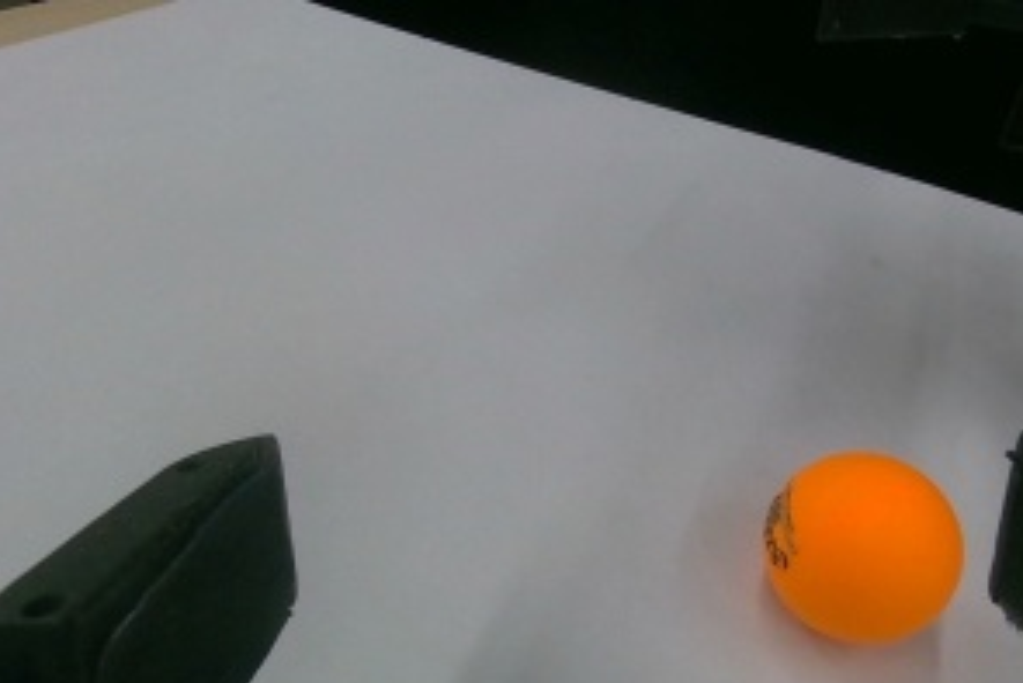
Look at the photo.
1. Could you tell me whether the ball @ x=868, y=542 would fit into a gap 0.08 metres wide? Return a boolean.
True
